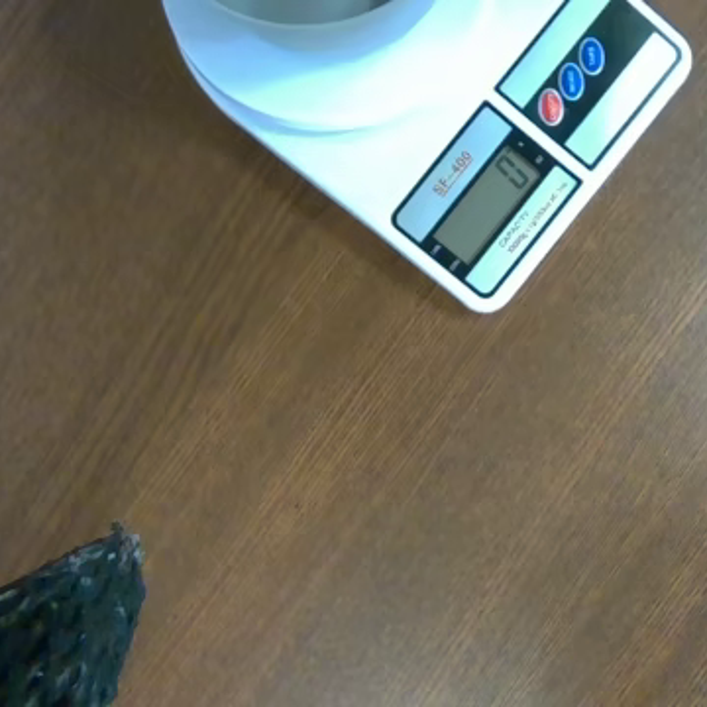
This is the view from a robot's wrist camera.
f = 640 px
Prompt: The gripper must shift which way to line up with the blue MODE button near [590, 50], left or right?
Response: Right.

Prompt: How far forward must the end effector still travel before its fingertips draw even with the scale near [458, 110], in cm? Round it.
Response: The scale near [458, 110] is 22 centimetres ahead.

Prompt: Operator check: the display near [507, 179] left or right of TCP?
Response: Hmm, right.

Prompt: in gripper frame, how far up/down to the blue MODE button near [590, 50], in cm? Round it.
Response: Go 7 centimetres up.

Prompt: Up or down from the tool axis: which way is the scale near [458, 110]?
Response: The gripper should go up.

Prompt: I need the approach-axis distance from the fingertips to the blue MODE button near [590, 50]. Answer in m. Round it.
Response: Around 0.24 metres forward.

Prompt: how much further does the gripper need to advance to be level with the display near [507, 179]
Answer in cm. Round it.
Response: That'd be 21 centimetres.

